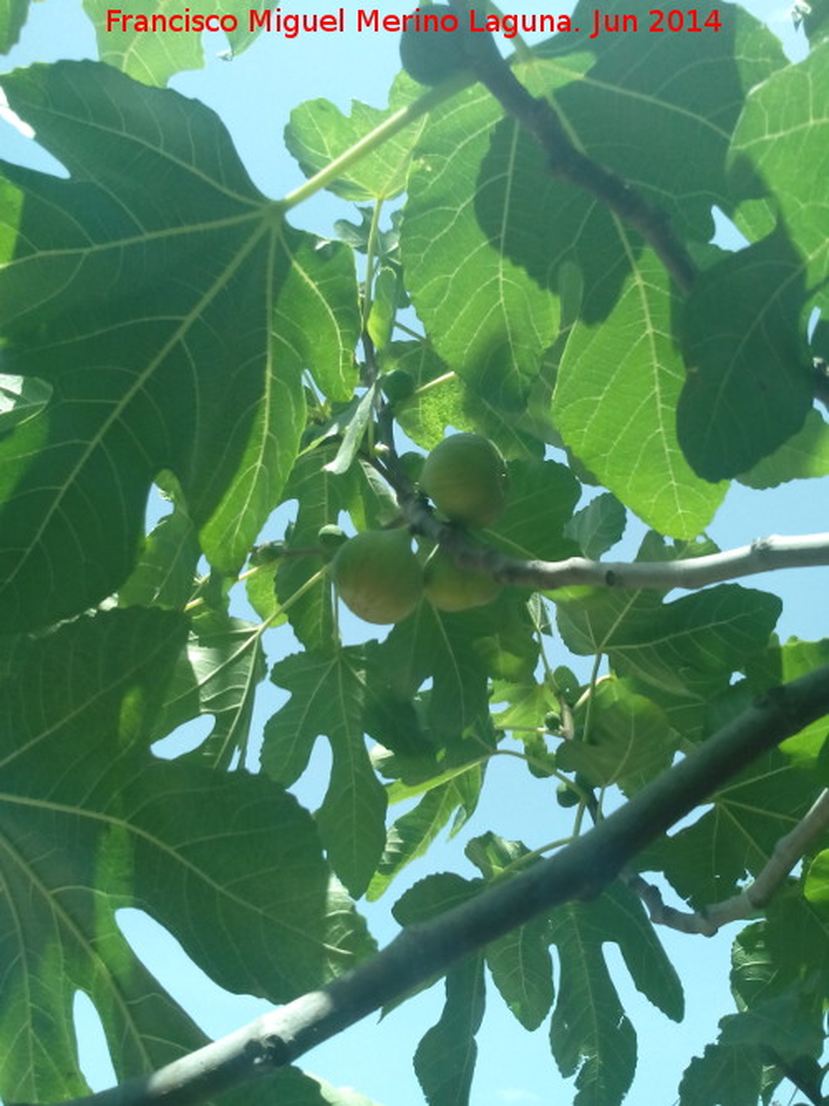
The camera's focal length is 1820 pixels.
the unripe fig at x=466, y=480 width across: 4.1 centimetres
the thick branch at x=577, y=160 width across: 1.3 centimetres
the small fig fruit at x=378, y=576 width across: 4.0 centimetres
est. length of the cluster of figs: 9.3 centimetres
